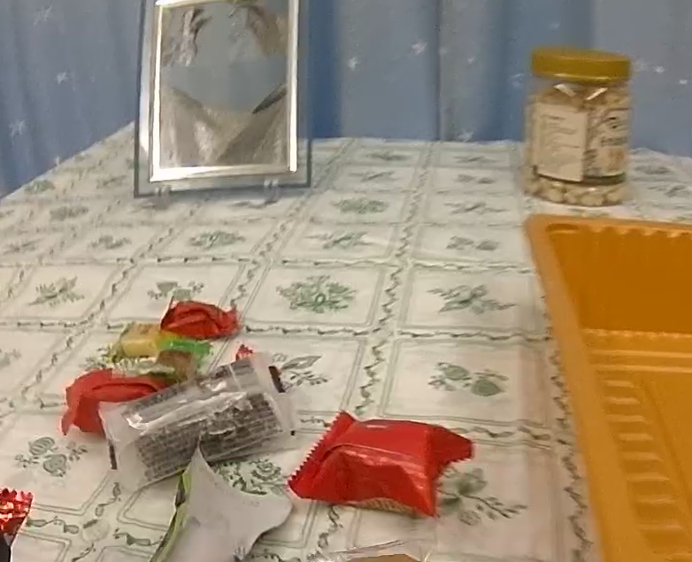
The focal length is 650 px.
The image puts the spot at pixel (233, 8) at a depth of 60.8 cm.
Weighing the spot at pixel (678, 355) against the spot at pixel (380, 429) for camera distance, the nearer is the spot at pixel (380, 429).
The z-distance from the camera to the spot at pixel (399, 10) is 76.6 cm.
The depth of the spot at pixel (544, 158) is 57.7 cm.
Measured in 3D, the distance from the spot at pixel (143, 556) to the spot at pixel (399, 10) is 70.1 cm.
Relative to the camera, the spot at pixel (143, 556) sits at a depth of 24.0 cm.
